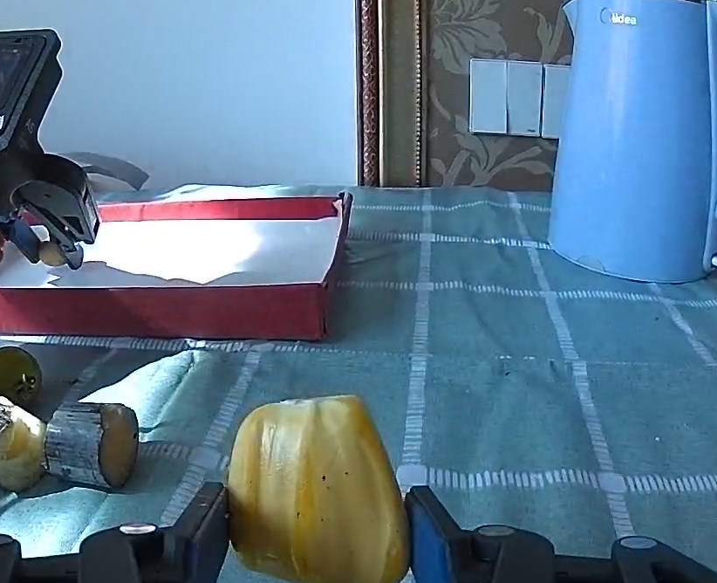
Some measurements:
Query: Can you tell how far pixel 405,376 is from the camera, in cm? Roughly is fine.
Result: 34 centimetres
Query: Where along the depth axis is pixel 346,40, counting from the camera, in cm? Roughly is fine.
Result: 81 centimetres
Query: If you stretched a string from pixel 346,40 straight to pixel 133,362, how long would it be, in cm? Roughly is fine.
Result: 60 centimetres
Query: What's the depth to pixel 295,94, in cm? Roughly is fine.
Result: 84 centimetres
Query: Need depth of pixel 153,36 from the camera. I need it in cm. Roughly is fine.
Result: 82 centimetres
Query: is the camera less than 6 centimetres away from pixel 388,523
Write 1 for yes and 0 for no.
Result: 0
